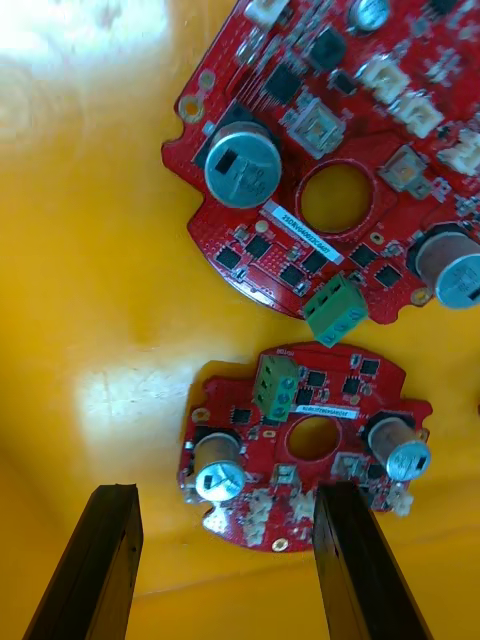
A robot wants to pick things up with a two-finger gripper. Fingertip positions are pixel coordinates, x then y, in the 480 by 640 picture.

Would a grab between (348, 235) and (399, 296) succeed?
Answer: No

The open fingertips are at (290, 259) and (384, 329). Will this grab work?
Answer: Yes

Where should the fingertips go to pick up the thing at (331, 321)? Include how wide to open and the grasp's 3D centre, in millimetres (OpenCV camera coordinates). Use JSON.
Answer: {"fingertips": [[295, 273], [365, 330]], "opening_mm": 31, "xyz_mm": [30, -2, 116]}

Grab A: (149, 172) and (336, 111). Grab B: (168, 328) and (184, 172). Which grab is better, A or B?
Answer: A

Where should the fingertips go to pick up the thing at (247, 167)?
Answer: [[164, 166], [325, 148]]

